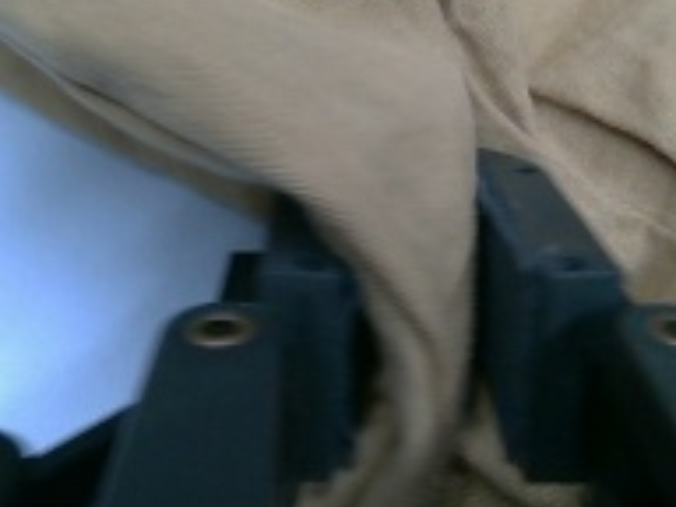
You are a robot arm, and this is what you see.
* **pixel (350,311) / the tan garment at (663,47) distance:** 8.2cm
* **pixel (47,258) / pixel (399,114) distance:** 5.6cm
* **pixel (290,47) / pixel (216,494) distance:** 4.8cm
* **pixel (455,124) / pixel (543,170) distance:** 1.4cm
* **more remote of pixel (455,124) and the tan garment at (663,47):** the tan garment at (663,47)
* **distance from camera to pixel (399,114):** 8.6cm
